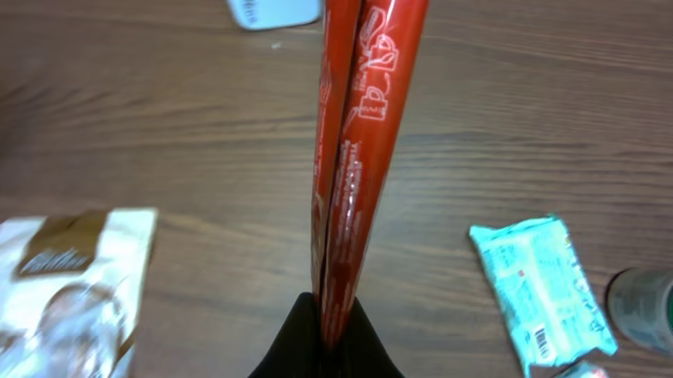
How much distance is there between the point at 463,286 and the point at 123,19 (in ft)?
1.516

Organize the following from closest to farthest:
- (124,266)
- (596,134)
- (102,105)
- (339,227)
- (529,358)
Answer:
(339,227), (529,358), (124,266), (596,134), (102,105)

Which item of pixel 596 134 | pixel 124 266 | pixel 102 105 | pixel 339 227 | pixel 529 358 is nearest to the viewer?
pixel 339 227

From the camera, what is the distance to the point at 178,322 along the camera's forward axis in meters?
0.313

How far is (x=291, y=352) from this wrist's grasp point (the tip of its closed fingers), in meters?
0.033

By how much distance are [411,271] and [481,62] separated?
0.228m

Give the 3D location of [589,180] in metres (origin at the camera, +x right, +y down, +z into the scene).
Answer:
(0.246, -0.007, 0.325)

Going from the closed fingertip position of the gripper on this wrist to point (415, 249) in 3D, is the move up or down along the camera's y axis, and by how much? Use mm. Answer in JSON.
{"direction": "down", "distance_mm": 23}

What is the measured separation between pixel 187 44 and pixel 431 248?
337 mm

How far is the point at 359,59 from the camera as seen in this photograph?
0.070 metres

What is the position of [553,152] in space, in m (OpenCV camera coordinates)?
(0.216, -0.034, 0.332)

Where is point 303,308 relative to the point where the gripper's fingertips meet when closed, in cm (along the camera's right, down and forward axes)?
(-0.7, -0.6, -1.3)

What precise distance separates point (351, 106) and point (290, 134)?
28.1 cm

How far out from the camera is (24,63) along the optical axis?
1.243 ft

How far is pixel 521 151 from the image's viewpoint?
333 millimetres

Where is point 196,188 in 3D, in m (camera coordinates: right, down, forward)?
(-0.137, 0.001, 0.340)

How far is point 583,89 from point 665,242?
0.529ft

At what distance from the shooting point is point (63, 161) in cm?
35.2

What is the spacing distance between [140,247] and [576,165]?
424 mm

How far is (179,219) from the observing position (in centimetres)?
33.3

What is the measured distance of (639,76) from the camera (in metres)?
0.344

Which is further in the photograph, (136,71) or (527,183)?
(136,71)

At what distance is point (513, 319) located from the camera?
287mm

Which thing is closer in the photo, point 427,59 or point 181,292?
point 181,292

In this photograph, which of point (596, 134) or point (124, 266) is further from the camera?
point (596, 134)

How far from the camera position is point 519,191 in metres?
0.325

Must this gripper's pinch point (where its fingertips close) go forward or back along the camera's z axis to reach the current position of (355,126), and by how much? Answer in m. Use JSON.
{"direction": "back", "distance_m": 0.022}
